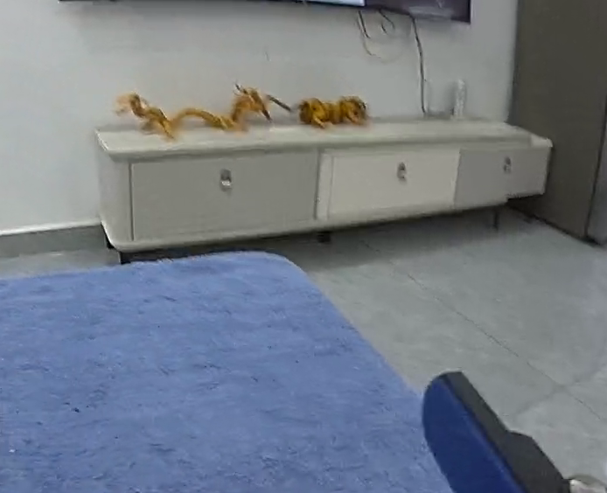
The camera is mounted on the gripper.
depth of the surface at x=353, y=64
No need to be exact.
Looks like 6 feet.

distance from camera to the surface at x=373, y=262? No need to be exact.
Around 6 feet.

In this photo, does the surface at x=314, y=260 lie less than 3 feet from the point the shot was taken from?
No.

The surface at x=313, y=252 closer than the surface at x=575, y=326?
No.

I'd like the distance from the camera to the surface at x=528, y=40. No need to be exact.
Depth: 7 feet.

